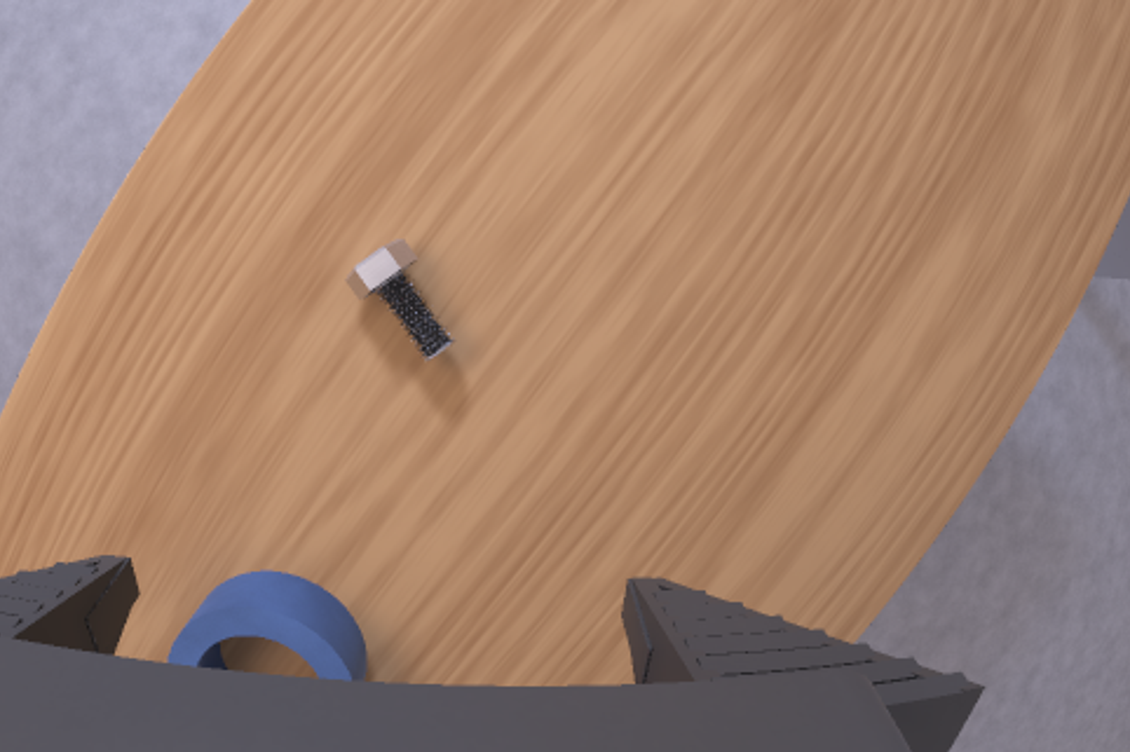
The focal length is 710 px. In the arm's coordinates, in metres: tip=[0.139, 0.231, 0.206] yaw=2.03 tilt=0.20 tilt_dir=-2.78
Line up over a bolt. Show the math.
Bolt: at (392, 286)
Going straight down, the gripper lands at: (432, 371)
Offset right in the picture ~ -0.019 m
Offset up in the picture ~ 0.044 m
Picture right, in the arm's axes = (cos(yaw), sin(yaw)) = (cos(2.03), sin(2.03)) = (-0.443, 0.896)
Picture up, in the arm's axes = (-sin(yaw), cos(yaw)) = (-0.896, -0.443)
Move = offset right * picture right + offset up * picture up = -0.019 * (-0.443, 0.896) + 0.044 * (-0.896, -0.443) = (-0.031, -0.037) m
Target = tip + move = (0.139, 0.231) + (-0.031, -0.037) = (0.108, 0.194) m
Length of the move = sqrt((-0.031)**2 + (-0.037)**2) = 0.048 m
Already lined up (within 0.02 m)? 0.048 >= 0.02, so no
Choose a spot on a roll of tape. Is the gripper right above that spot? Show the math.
Roll of tape: at (277, 617)
Going straight down, the gripper lands at: (432, 371)
Offset right in the picture ~ -0.077 m
Offset up in the picture ~ -0.122 m
Picture right, in the arm's axes = (cos(yaw), sin(yaw)) = (cos(2.03), sin(2.03)) = (-0.443, 0.896)
Picture up, in the arm's axes = (-sin(yaw), cos(yaw)) = (-0.896, -0.443)
Move = offset right * picture right + offset up * picture up = -0.077 * (-0.443, 0.896) + (-0.122) * (-0.896, -0.443) = (0.143, -0.015) m
Target = tip + move = (0.139, 0.231) + (0.143, -0.015) = (0.282, 0.216) m
Length of the move = sqrt(0.143**2 + (-0.015)**2) = 0.144 m
Lined up (within 0.02 m)? 0.144 >= 0.02, so no
